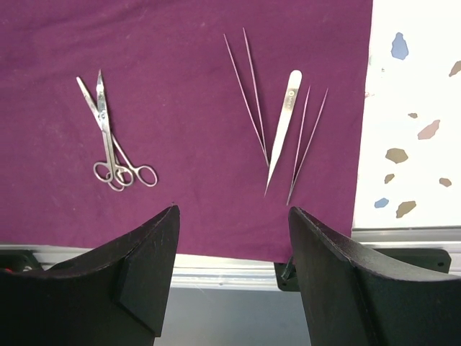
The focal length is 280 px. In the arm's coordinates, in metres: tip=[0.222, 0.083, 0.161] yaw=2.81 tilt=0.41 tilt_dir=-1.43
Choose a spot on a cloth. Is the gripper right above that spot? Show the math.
Cloth: pixel (180, 119)
Where the gripper would land: (265, 122)
Gap right in the image ≈ -0.088 m
Gap up in the image ≈ -0.003 m
Image right, in the arm's axes = (cos(yaw), sin(yaw)) = (cos(2.81), sin(2.81)) = (-0.946, 0.326)
Image up, in the arm's axes = (-sin(yaw), cos(yaw)) = (-0.326, -0.946)
Move = gap right * image right + gap up * image up = -0.088 * (-0.946, 0.326) + (-0.003) * (-0.326, -0.946) = (0.084, -0.026) m
Goal = tip + move = (0.222, 0.083) + (0.084, -0.026) = (0.306, 0.057) m
Length of the move = sqrt(0.084^2 + (-0.026)^2) = 0.088 m
Lined up (within 0.02 m)? 0.088 >= 0.02, so no
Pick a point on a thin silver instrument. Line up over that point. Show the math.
Thin silver instrument: pixel (295, 76)
Where the gripper would land: (265, 122)
Gap right in the image ≈ 0.026 m
Gap up in the image ≈ 0.045 m
Image right, in the arm's axes = (cos(yaw), sin(yaw)) = (cos(2.81), sin(2.81)) = (-0.946, 0.326)
Image up, in the arm's axes = (-sin(yaw), cos(yaw)) = (-0.326, -0.946)
Move = gap right * image right + gap up * image up = 0.026 * (-0.946, 0.326) + 0.045 * (-0.326, -0.946) = (-0.039, -0.034) m
Goal = tip + move = (0.222, 0.083) + (-0.039, -0.034) = (0.183, 0.049) m
Length of the move = sqrt((-0.039)^2 + (-0.034)^2) = 0.052 m
Lined up already (within 0.02 m)? 0.052 >= 0.02, so no
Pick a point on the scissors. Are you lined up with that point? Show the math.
Scissors: pixel (116, 169)
Where the gripper would land: (265, 122)
Gap right in the image ≈ -0.176 m
Gap up in the image ≈ -0.070 m
Image right, in the arm's axes = (cos(yaw), sin(yaw)) = (cos(2.81), sin(2.81)) = (-0.946, 0.326)
Image up, in the arm's axes = (-sin(yaw), cos(yaw)) = (-0.326, -0.946)
Move = gap right * image right + gap up * image up = -0.176 * (-0.946, 0.326) + (-0.070) * (-0.326, -0.946) = (0.189, 0.009) m
Goal = tip + move = (0.222, 0.083) + (0.189, 0.009) = (0.411, 0.092) m
Length of the move = sqrt(0.189^2 + 0.009^2) = 0.189 m
Lined up (within 0.02 m)? 0.189 >= 0.02, so no
